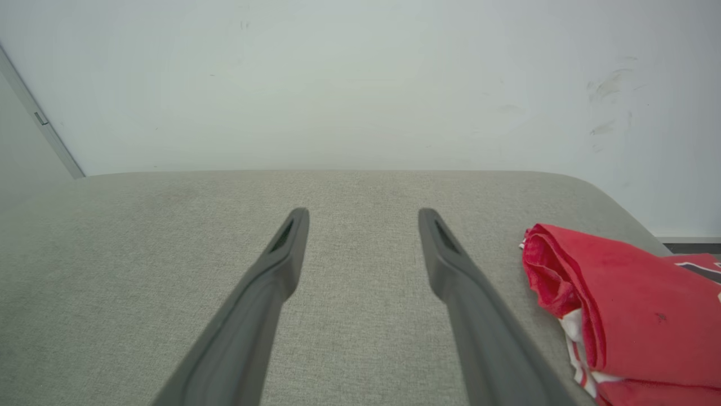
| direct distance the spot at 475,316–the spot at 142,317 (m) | 0.323 |
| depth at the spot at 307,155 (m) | 0.682 |
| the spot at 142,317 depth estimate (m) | 0.262 |
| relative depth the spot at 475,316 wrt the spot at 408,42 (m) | -0.461 |
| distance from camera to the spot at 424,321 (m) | 0.245 |
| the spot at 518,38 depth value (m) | 0.503 |
